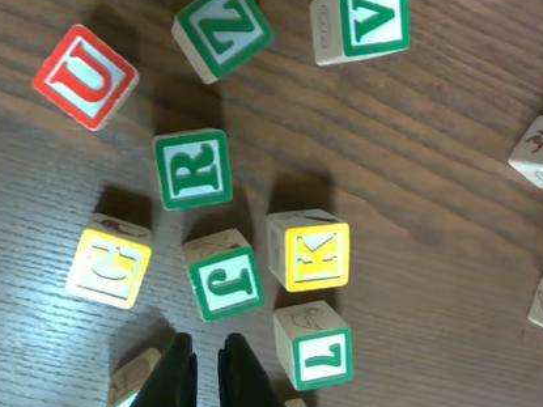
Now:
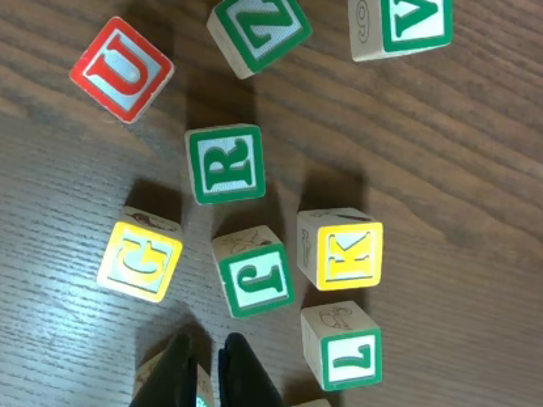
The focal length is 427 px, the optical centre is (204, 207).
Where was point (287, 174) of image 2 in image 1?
[255, 177]
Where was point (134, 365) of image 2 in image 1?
[108, 372]
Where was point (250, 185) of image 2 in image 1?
[217, 189]
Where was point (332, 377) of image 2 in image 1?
[305, 377]
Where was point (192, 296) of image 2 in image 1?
[165, 301]
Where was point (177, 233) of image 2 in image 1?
[146, 239]
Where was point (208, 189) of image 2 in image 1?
[175, 194]
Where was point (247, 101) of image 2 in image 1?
[215, 106]
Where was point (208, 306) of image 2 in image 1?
[180, 311]
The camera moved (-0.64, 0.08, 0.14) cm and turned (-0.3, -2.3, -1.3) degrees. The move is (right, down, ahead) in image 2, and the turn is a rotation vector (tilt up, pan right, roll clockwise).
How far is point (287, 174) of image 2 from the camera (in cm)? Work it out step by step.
Match in image 1: (255, 177)
Lens distortion: small
With the camera's turn undone = (255, 177) rotated by (0.3, 2.3, 1.3) degrees = (273, 176)
Disparity in x = 273 - 287 = -14 px
Pixels from centre = 273 - 204 = 69 px
Depth = (focal length × move right - pixels from centre × move ahead) / disparity = (427 × (-0.64) - 69 × 0.14) / (-14) = (-273.28 - 9.66) / (-14) = -282.94 / (-14) = 20.2 cm
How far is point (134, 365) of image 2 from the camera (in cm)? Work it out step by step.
Match in image 1: (108, 372)
Lens distortion: small
With the camera's turn undone = (108, 372) rotated by (0.3, 2.3, 1.3) degrees = (122, 366)
Disparity in x = 122 - 134 = -12 px
Pixels from centre = 122 - 204 = -82 px
Depth = (focal length × move right - pixels from centre × move ahead) / disparity = (427 × (-0.64) - (-82) × 0.14) / (-12) = (-273.28 - (-11.48)) / (-12) = -261.8 / (-12) = 21.8 cm
